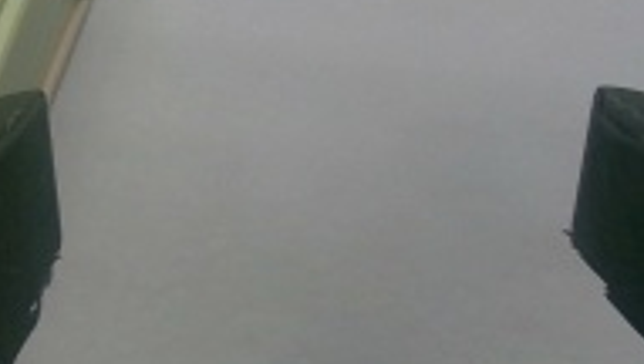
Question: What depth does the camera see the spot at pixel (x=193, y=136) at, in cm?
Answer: 16.9

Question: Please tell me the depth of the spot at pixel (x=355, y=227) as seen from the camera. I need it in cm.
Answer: 16.1

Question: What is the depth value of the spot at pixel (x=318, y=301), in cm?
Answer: 15.2

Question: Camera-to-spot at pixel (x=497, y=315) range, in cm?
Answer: 15.4

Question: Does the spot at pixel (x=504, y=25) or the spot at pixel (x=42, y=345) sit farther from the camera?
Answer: spot at pixel (x=504, y=25)

